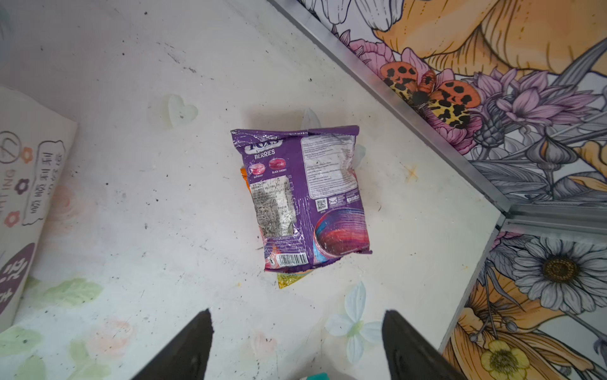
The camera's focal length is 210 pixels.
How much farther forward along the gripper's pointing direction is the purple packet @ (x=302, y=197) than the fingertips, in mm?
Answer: Approx. 133 millimetres
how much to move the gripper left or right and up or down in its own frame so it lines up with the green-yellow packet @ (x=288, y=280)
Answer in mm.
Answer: Left by 8 millimetres / down by 121 millimetres
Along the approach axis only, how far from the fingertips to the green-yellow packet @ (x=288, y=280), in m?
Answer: Approx. 0.141 metres
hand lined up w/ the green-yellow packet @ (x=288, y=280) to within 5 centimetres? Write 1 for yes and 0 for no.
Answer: 0
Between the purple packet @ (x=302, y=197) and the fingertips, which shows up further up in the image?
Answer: The purple packet @ (x=302, y=197)
